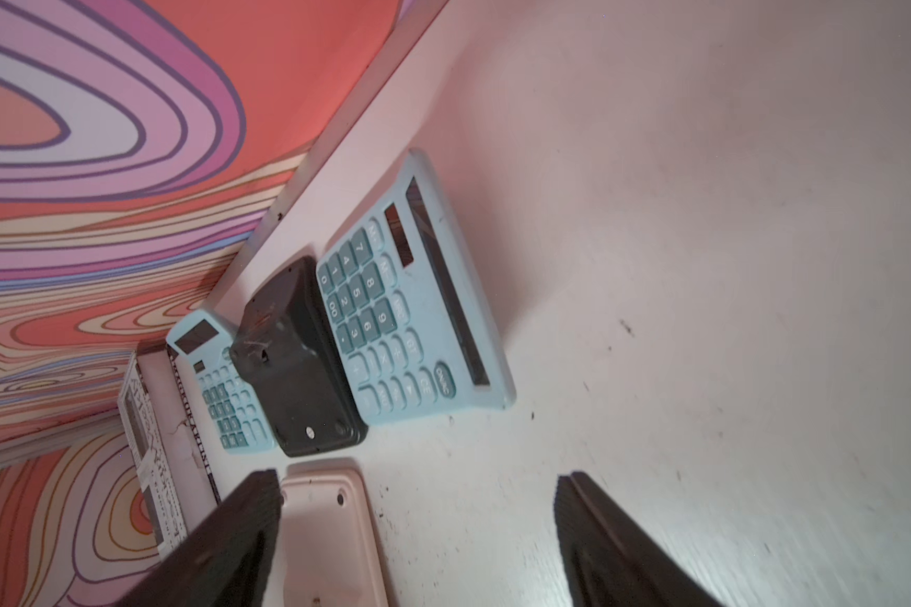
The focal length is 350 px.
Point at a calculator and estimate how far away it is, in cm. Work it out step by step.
Position in the image: (198, 336)
Edges: (187, 315), (259, 451)
Span in pixels = √((259 - 187)² + (451 - 315)²) = 154 px
Actual span ≈ 14.7 cm
Depth = focal length · actual span / span in pixels = 350 · 14.7 / 154 = 33.4 cm
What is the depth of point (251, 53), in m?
0.22
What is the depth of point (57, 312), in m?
0.37
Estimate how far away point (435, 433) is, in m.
0.23
